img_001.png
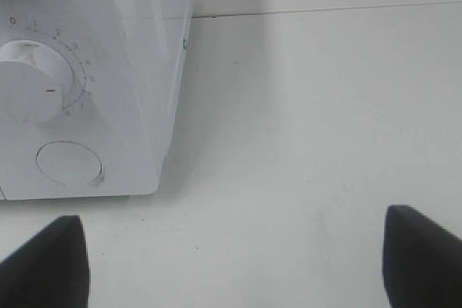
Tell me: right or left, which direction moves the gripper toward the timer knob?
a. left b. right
a
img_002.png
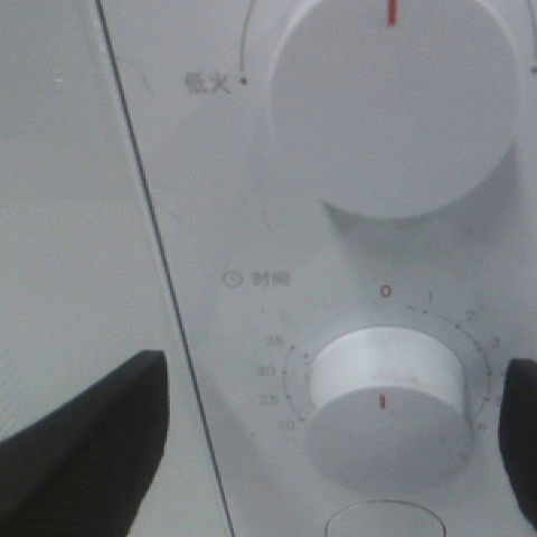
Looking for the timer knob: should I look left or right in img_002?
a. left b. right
b
